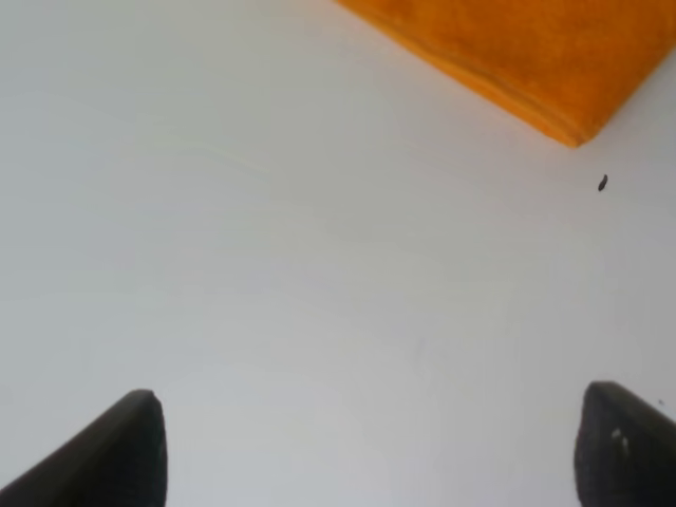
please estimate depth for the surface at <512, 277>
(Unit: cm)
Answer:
It's about 28.3 centimetres away.
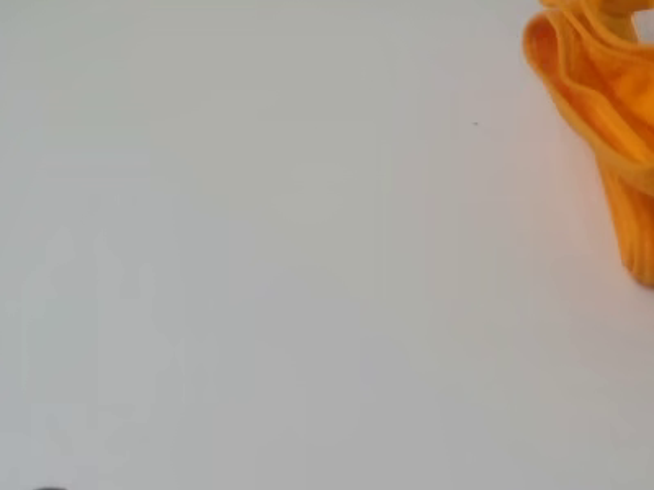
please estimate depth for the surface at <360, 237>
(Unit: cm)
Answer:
It's about 50.0 centimetres away.
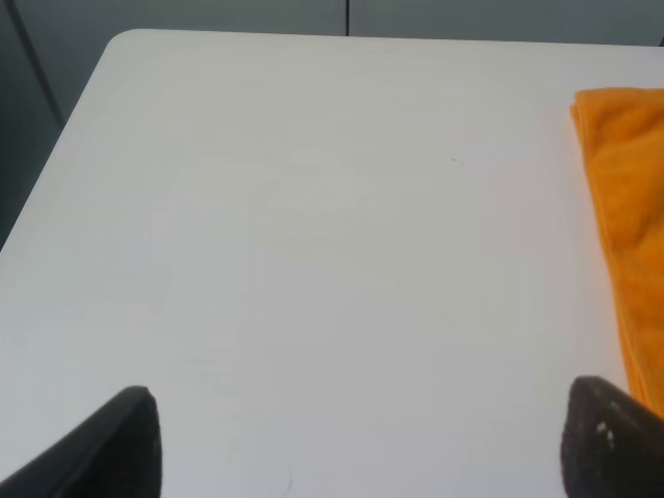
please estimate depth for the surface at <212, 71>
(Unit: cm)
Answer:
It's about 62.5 centimetres away.
